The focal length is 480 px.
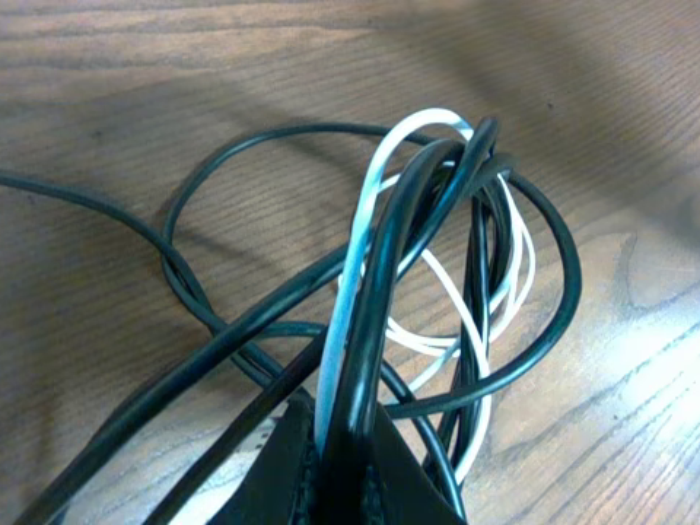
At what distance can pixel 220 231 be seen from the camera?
209mm

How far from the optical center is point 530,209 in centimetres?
28.6

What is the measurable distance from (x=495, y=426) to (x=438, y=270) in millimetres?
83

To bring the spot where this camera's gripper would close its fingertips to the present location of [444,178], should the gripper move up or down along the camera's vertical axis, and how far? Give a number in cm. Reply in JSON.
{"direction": "up", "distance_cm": 5.2}

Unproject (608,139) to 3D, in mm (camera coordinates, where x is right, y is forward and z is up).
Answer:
(180, 333, 86)

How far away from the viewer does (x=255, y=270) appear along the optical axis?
21.0 centimetres

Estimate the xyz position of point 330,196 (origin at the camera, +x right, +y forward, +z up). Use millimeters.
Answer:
(-10, 235, 33)

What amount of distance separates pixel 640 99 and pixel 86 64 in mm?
373

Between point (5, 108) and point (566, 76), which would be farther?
point (566, 76)

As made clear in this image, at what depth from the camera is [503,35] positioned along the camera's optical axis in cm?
32.0

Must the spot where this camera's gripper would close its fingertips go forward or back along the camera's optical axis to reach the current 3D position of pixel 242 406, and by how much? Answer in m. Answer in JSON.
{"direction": "forward", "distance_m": 0.097}

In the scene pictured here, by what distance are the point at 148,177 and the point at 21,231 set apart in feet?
0.173

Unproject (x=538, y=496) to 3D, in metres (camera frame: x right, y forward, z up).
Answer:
(0.094, 0.236, -0.116)

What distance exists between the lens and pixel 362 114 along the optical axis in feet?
0.840

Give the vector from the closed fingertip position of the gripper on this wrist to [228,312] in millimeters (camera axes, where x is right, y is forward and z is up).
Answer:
(-48, 105, 13)

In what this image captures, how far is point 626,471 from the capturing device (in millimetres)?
261

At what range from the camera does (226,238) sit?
209 mm

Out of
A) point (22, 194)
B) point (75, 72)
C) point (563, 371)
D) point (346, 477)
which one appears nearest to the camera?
point (346, 477)

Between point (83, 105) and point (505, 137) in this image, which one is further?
point (505, 137)

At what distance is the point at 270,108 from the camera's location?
0.235 metres

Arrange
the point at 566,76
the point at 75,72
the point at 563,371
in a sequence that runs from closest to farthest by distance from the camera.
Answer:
the point at 75,72, the point at 563,371, the point at 566,76

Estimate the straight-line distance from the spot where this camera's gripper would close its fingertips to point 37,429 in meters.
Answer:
0.130

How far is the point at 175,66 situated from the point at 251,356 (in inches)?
5.55

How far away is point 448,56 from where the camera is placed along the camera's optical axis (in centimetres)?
29.4

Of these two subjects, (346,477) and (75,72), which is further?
(75,72)

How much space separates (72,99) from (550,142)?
27.2 centimetres

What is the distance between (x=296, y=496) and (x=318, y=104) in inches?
8.44
